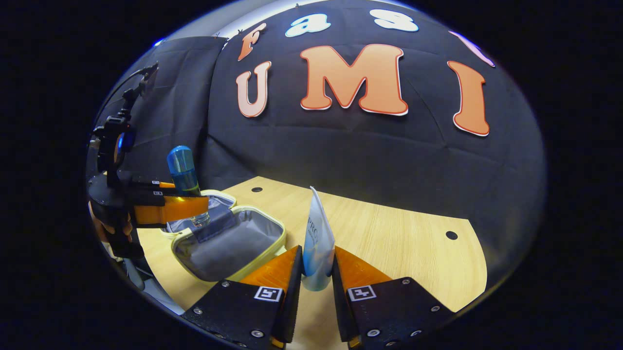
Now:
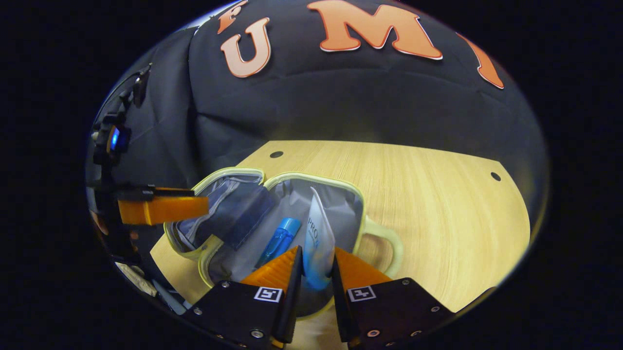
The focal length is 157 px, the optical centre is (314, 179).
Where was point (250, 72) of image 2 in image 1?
[251, 114]
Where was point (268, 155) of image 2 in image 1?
[250, 188]
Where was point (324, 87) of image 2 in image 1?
[301, 141]
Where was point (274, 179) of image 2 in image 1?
[239, 207]
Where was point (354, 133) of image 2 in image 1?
[320, 183]
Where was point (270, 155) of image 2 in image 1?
[252, 189]
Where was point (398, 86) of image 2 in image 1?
[360, 146]
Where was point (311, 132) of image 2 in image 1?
[288, 176]
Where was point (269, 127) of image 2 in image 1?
[259, 165]
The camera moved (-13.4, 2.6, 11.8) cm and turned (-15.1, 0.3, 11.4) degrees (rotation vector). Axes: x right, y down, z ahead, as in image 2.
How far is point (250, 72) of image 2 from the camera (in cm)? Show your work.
Match in image 1: (251, 114)
Lens distortion: too large to triangulate
Depth by eye: about 41.5 cm
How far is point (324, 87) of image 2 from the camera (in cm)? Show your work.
Match in image 1: (301, 141)
Lens distortion: too large to triangulate
Depth by eye: about 41.4 cm
